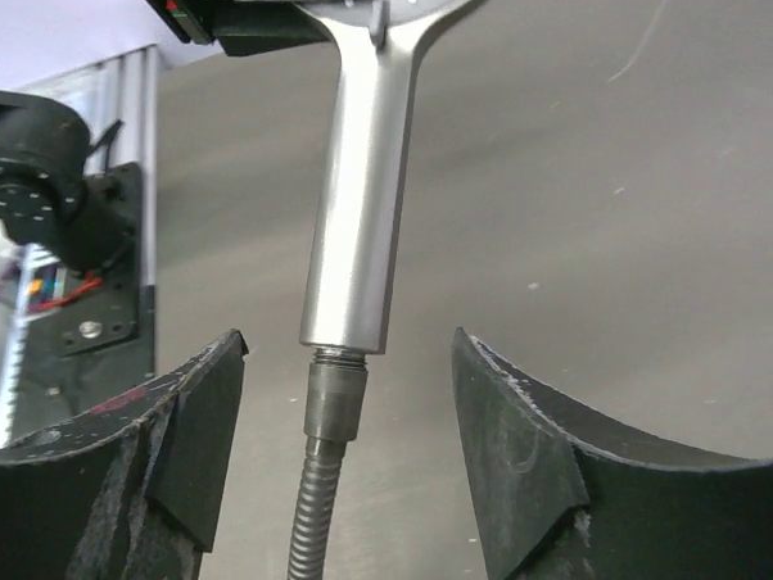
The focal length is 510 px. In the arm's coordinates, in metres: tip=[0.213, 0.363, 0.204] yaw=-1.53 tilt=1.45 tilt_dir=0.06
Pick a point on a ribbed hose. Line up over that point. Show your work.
Ribbed hose: at (324, 454)
Spot straight below the gripper: (365, 385)
Error right in the image: about -0.016 m
Error up in the image: about -0.022 m
Image right, in the arm's axes = (cos(yaw), sin(yaw)) = (cos(-1.53), sin(-1.53)) = (0.041, -0.999)
Image up, in the arm's axes = (-sin(yaw), cos(yaw)) = (0.999, 0.041)
Move = error right * image right + error up * image up = -0.016 * (0.041, -0.999) + (-0.022) * (0.999, 0.041) = (-0.023, 0.015) m
Target = tip + move = (0.213, 0.363) + (-0.023, 0.015) = (0.190, 0.378) m
Distance to move = sqrt((-0.023)^2 + 0.015^2) = 0.027 m
Lined up already (within 0.02 m)? 0.027 >= 0.02, so no
